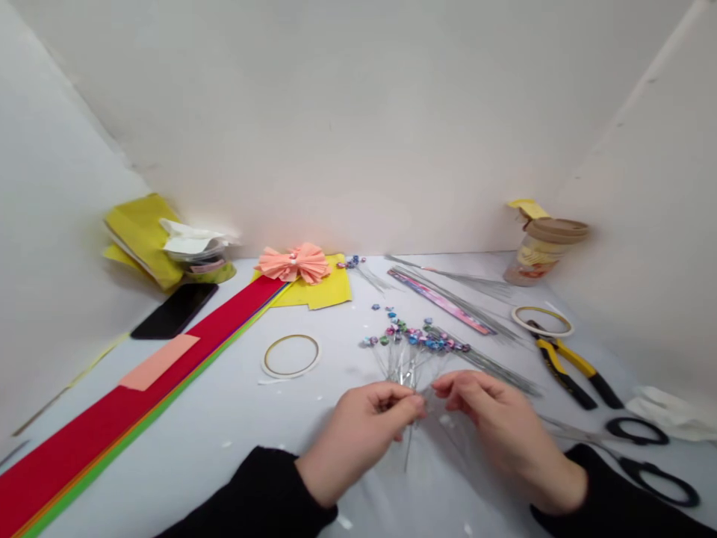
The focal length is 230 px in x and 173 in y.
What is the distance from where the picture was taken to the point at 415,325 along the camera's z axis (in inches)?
15.76

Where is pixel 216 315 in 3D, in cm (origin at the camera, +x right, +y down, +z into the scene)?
(-25.1, 11.0, 42.6)

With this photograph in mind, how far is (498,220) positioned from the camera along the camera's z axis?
597 millimetres

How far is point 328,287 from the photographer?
49.6 cm

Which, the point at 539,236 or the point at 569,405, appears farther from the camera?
the point at 539,236

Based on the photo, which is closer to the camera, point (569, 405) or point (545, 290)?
point (569, 405)

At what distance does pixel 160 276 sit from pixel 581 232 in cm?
73.5

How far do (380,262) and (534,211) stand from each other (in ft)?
1.12

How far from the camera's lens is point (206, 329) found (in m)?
0.40

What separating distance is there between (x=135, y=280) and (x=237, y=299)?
0.512 ft

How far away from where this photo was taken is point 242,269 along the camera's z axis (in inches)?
22.55

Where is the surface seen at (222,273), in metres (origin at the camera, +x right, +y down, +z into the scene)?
(-0.297, 0.013, 0.528)

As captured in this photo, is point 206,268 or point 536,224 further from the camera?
point 206,268

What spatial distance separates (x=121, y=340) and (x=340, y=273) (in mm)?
399

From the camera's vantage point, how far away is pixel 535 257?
0.43 meters

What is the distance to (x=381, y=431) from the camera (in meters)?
0.21

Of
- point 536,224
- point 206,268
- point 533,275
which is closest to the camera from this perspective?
point 536,224

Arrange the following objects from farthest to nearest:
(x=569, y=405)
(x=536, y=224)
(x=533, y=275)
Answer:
(x=533, y=275) > (x=536, y=224) > (x=569, y=405)

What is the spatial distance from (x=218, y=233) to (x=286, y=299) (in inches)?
10.15

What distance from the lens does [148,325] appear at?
0.42 metres

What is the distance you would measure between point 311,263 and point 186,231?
291mm

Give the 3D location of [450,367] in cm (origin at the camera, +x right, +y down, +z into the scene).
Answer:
(13.5, 19.1, 33.7)

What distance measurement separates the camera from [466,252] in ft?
2.01
